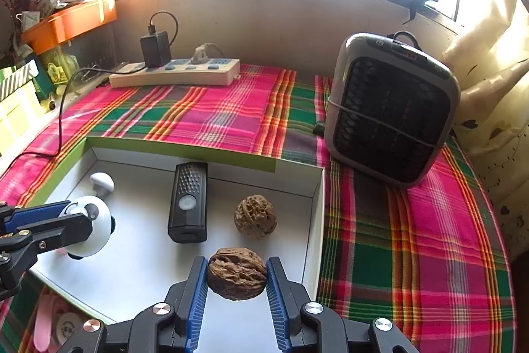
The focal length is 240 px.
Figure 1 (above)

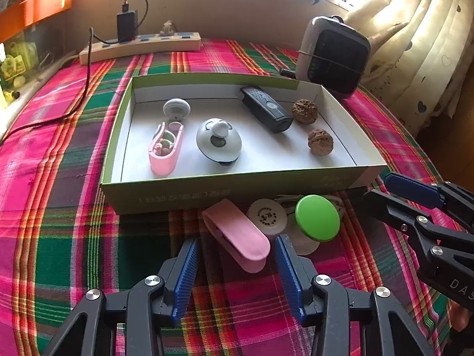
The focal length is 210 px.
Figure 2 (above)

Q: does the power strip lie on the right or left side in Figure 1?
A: Left
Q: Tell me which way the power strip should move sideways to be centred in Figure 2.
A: Right
